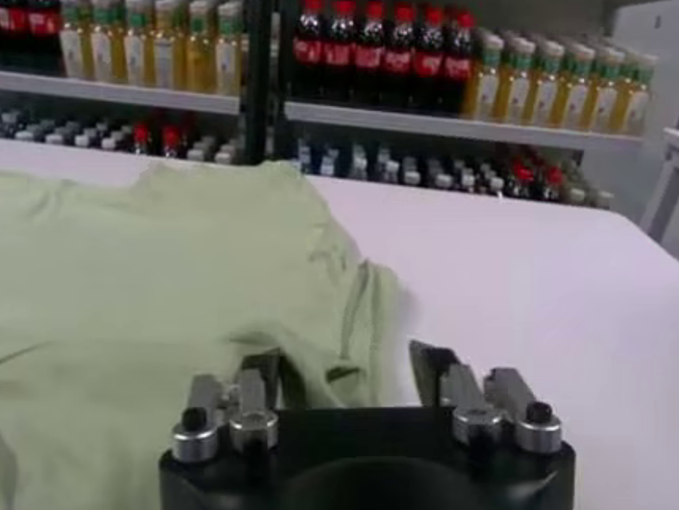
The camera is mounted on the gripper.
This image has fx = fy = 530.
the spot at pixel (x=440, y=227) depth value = 19.8 inches
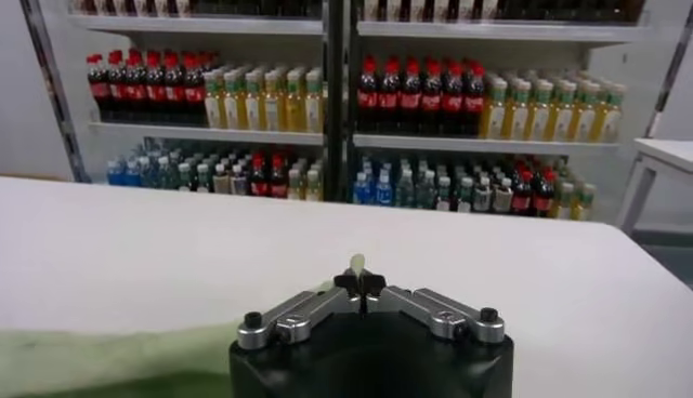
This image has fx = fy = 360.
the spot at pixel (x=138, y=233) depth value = 19.0 inches
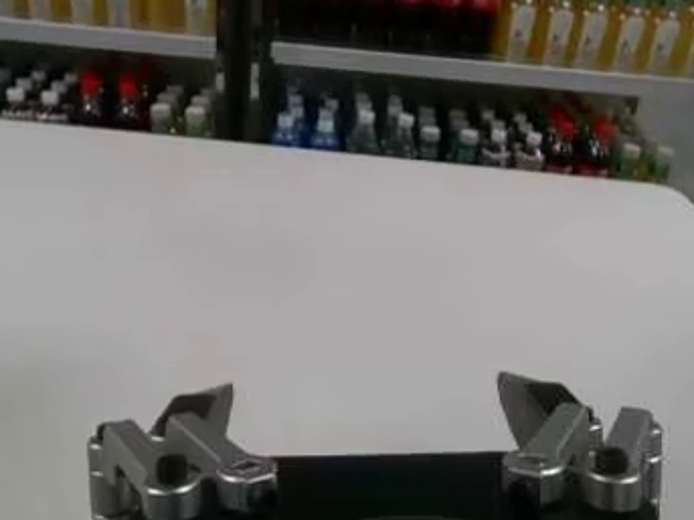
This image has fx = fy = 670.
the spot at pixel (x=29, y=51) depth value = 59.1 inches
